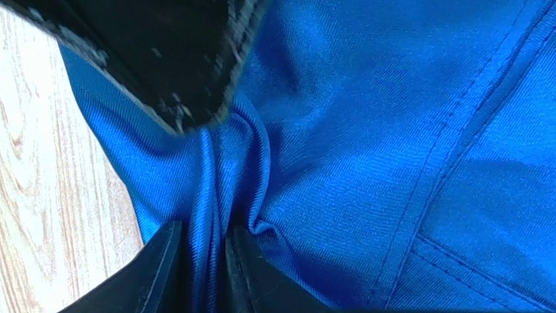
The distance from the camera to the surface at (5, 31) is 15.0 centimetres.
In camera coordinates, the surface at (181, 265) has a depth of 12.9 centimetres.
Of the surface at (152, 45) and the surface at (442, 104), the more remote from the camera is the surface at (442, 104).
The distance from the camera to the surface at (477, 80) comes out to 15.3 centimetres.
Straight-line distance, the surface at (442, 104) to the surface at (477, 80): 1.2 centimetres.
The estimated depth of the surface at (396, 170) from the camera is 15.2 centimetres.
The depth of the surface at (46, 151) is 15.2 centimetres.
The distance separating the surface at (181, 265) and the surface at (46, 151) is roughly 6.4 centimetres.
